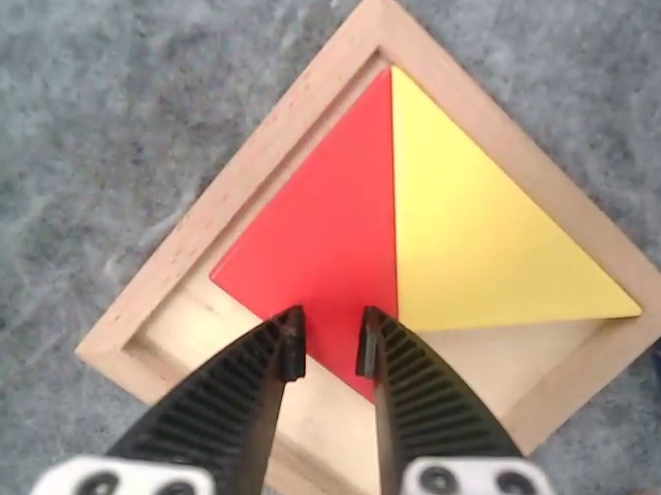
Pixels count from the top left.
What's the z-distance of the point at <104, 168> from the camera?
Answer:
Approx. 0.120 metres.
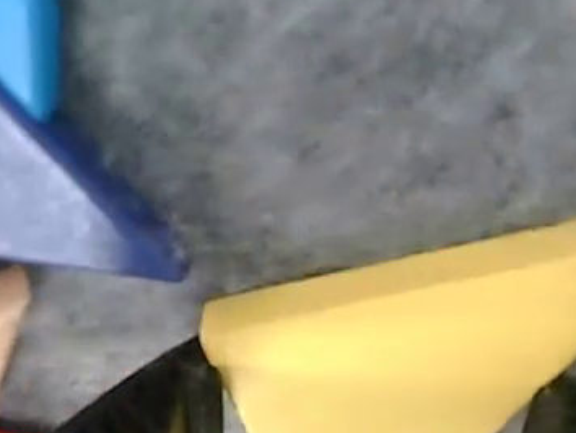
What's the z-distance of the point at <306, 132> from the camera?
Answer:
Approx. 0.097 metres.
